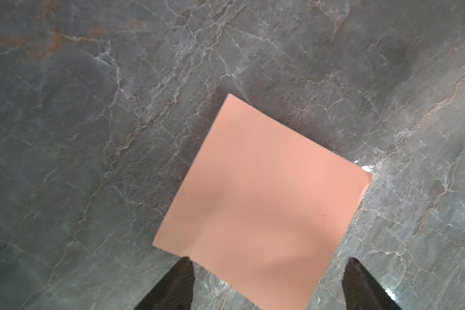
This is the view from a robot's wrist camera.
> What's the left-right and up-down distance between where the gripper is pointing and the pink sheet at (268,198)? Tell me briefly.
It needs 0.1 cm right and 1.4 cm up.
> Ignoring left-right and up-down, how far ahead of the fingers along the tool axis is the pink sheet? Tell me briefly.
Approx. 2.6 cm.
